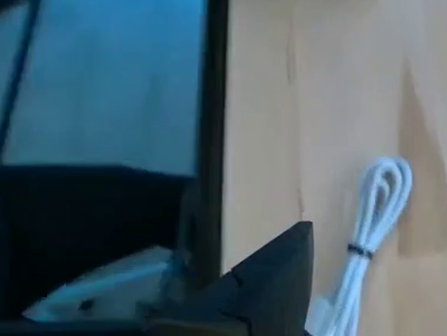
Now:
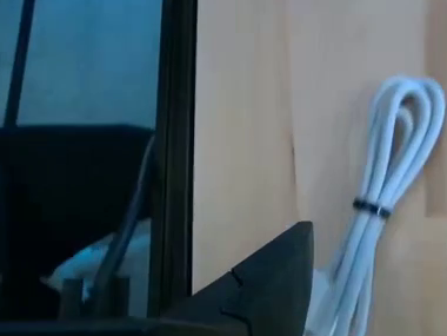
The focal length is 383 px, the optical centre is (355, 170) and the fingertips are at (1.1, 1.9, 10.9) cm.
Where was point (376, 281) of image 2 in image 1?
[363, 303]
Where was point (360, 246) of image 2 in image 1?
[352, 278]
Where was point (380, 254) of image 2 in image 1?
[366, 284]
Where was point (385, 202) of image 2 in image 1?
[369, 246]
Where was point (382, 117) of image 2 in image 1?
[368, 185]
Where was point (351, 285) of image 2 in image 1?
[345, 304]
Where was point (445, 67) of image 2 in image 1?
[412, 150]
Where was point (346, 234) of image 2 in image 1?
[342, 269]
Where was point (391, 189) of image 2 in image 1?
[374, 236]
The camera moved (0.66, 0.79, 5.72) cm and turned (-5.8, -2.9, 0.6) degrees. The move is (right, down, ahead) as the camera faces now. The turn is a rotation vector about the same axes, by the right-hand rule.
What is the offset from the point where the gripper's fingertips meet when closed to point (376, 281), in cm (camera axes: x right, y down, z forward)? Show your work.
In image 1: (363, 303)
Lens distortion: small, but there's too little parallax to triangulate reliably
Depth ≈ 14.0 cm
Right of the camera = (x - centre x) × depth / focal length = (376 - 355) × 14.0 / 383 = 0.8 cm
Down from the camera = (y - centre y) × depth / focal length = (281 - 170) × 14.0 / 383 = 4.1 cm
From the fingertips = (right, down, depth) - fingertips = (0.8, 4.1, 14.0) - (1.1, 1.9, 10.9) = (-0.3, 2.2, 3.1) cm
If I closed now, would that point be between the fingertips? no
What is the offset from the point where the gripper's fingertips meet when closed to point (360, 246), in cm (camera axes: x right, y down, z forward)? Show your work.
In image 1: (352, 278)
Lens distortion: small
Corrected for the turn = (352, 278) rotated by (5.8, 2.9, -0.6) degrees = (372, 237)
Disparity in x = 372 - 360 = 12 px
Pixels from centre = 372 - 355 = 17 px
Depth = (focal length × move right - pixels from centre × move ahead) / disparity = (383 × 0.66 - 17 × 5.72) / 12 = (252.78 - 97.24) / 12 = 155.54 / 12 = 13.0 cm
Right of the camera = (x - centre x) × depth / focal length = (360 - 355) × 13.0 / 383 = 0.2 cm
Down from the camera = (y - centre y) × depth / focal length = (246 - 170) × 13.0 / 383 = 2.6 cm
From the fingertips = (right, down, depth) - fingertips = (0.2, 2.6, 13.0) - (1.1, 1.9, 10.9) = (-0.9, 0.7, 2.1) cm
If I closed now, would that point be between the fingertips? no
